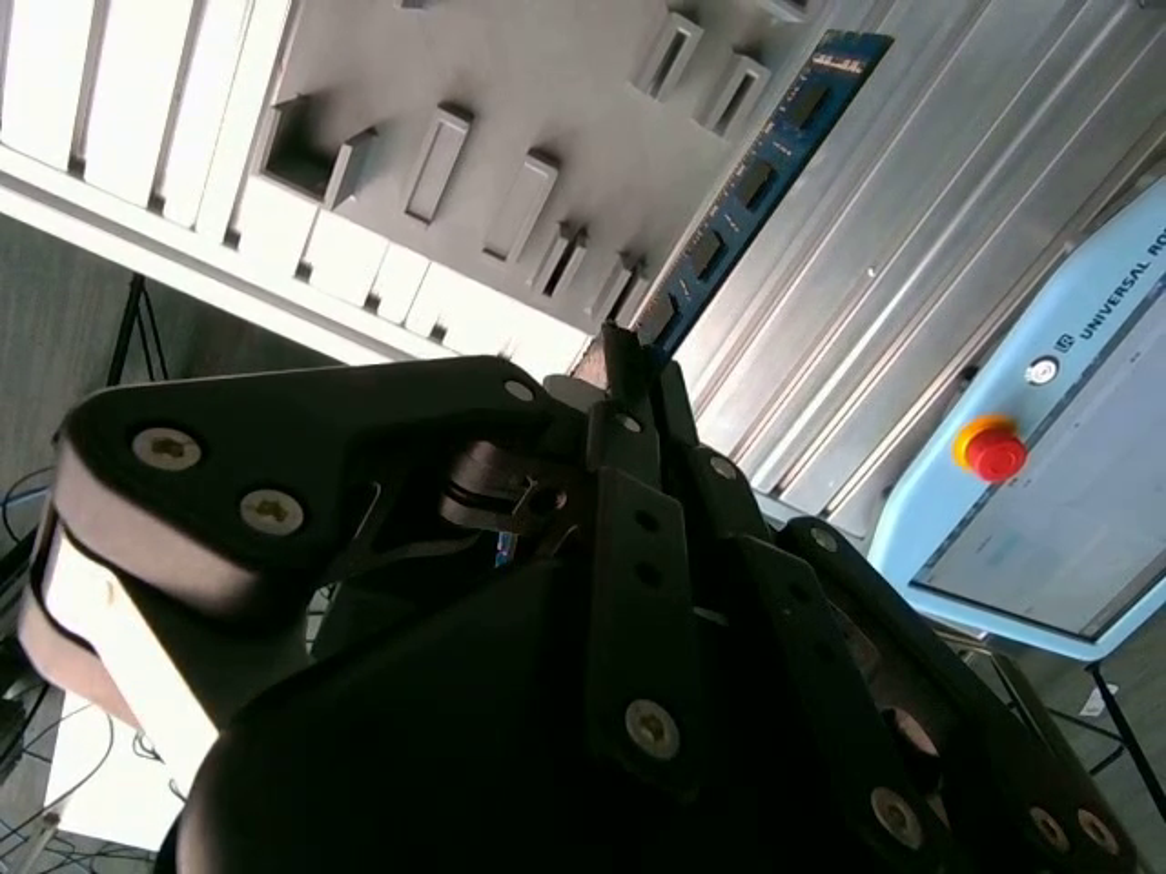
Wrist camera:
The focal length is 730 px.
A grasp on the red button requires a jaw opening of about 3.0 cm.
The camera's distance to the red button comes out to 38.7 cm.
